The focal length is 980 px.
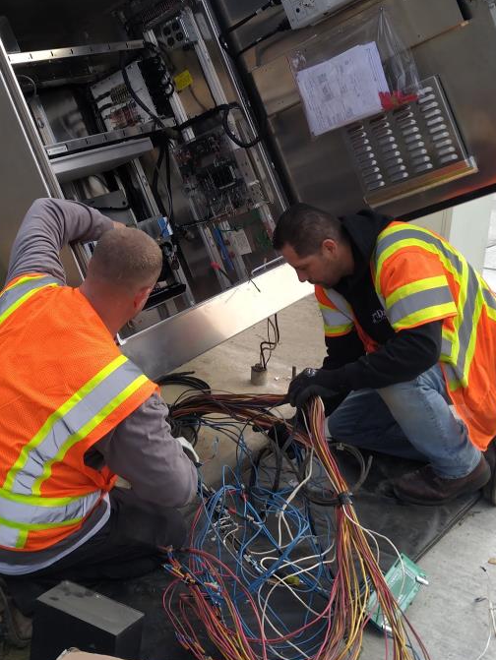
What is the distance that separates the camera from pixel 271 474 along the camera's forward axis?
3.60 meters

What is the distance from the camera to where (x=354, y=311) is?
131 inches

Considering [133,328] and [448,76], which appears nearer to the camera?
[448,76]

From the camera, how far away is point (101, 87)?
13.6 ft

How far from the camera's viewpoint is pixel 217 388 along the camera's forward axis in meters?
4.20

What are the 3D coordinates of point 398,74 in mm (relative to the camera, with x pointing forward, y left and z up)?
(3368, -525, 893)

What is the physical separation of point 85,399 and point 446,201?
1685 mm

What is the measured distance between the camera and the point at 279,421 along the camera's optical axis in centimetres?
364

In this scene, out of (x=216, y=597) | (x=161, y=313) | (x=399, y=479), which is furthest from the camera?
(x=161, y=313)

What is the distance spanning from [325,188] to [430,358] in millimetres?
1027

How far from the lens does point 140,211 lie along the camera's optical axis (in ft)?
13.6

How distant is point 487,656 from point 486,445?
770mm

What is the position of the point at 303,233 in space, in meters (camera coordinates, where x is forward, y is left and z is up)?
(3.08, -0.18, 0.31)

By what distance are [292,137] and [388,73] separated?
1.71 ft

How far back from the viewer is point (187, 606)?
280cm

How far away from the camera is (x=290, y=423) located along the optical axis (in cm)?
344

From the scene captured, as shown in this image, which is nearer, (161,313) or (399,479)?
(399,479)

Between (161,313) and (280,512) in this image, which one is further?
(161,313)

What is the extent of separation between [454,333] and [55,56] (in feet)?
5.48

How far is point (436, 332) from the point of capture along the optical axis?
9.88ft

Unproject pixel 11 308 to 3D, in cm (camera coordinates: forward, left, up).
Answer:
(250, 61, 6)

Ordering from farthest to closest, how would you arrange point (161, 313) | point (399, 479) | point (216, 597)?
point (161, 313) → point (399, 479) → point (216, 597)

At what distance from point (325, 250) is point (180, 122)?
123 centimetres
